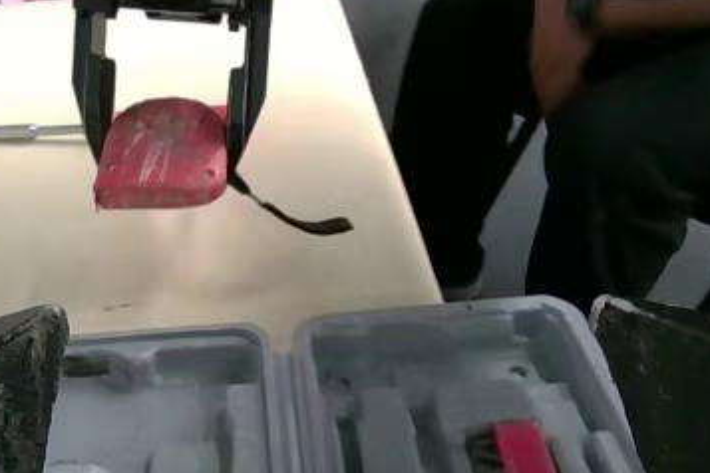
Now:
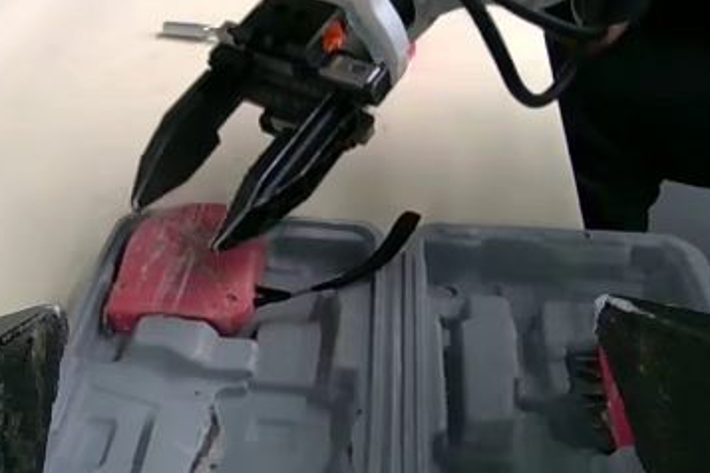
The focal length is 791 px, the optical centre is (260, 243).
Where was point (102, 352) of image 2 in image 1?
out of view
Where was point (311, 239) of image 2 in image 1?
[194, 349]
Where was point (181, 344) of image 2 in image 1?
out of view
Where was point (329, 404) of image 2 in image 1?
out of view
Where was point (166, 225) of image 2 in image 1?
hidden
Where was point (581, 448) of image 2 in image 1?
out of view
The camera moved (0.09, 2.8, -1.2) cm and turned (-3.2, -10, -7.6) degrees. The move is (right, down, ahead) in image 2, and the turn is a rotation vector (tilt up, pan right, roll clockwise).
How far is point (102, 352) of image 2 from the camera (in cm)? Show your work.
Same point in image 1: out of view, so can't triangulate
Depth by eye: about 30.0 cm
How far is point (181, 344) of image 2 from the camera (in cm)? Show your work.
Same point in image 1: out of view, so can't triangulate
Depth by eye: about 29.8 cm
